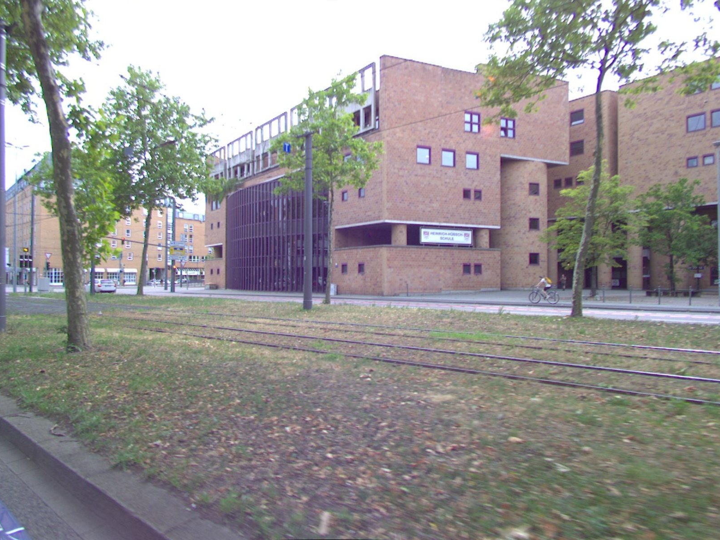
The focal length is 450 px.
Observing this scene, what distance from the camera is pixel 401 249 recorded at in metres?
38.3

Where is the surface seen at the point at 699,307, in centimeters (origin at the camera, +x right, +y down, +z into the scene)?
(1768, 190, 2452)

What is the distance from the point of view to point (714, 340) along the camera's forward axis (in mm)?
9997

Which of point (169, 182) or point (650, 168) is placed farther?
point (650, 168)

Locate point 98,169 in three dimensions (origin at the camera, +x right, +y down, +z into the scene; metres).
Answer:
(-21.93, -8.19, 36.45)

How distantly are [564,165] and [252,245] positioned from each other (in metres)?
33.5

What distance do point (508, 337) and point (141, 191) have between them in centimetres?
2934

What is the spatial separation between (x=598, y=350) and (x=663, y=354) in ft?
3.33

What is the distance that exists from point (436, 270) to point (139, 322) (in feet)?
94.8

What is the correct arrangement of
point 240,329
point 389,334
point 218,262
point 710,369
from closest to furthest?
1. point 710,369
2. point 389,334
3. point 240,329
4. point 218,262

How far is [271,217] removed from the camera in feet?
159

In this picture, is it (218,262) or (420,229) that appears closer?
(420,229)

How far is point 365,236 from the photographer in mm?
43776

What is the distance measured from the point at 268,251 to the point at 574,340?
131 feet

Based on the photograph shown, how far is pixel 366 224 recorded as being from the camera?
3930cm

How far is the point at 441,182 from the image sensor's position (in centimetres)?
4010

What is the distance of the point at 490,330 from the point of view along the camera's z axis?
12.1 meters

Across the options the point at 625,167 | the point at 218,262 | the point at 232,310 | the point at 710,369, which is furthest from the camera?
the point at 218,262

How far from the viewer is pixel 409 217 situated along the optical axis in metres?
38.7

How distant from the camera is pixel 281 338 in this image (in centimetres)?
1065

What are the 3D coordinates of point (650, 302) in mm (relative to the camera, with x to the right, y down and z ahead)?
(17569, 1911, 28296)

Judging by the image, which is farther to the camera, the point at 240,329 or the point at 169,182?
the point at 169,182

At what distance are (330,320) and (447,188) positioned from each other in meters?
28.0
